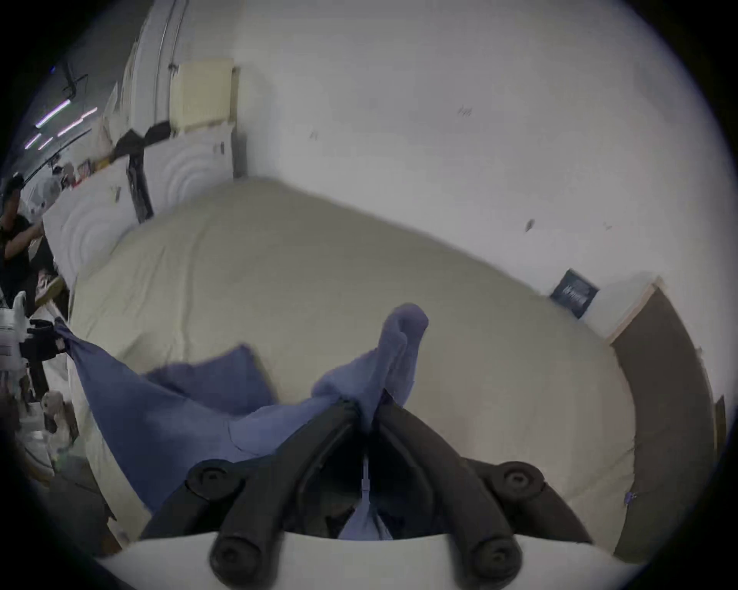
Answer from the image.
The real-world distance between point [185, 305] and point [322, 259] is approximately 14.0 inches.
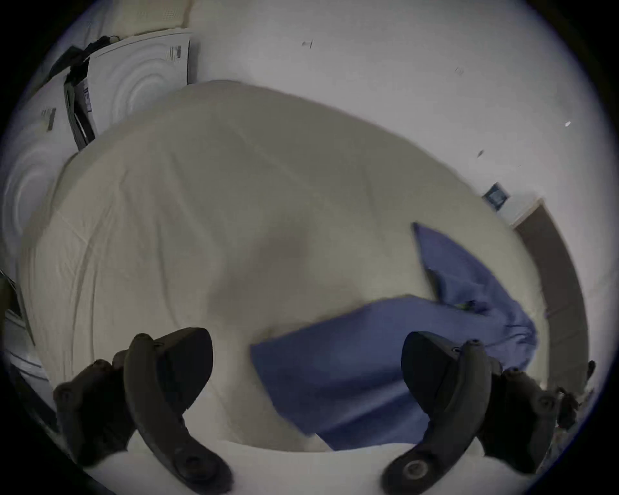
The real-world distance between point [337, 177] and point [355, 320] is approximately 8.8 inches.
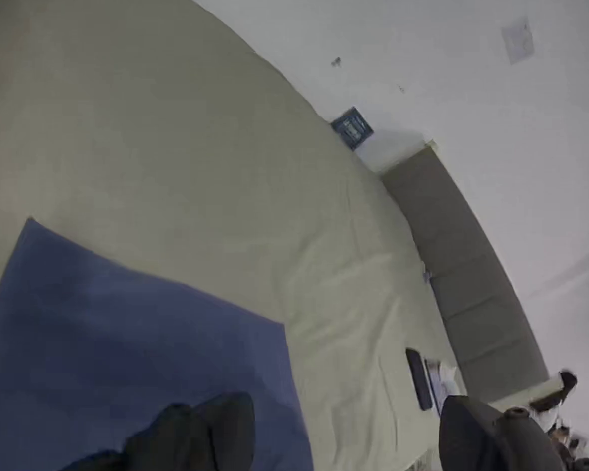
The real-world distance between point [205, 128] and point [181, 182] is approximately 5.1 inches.
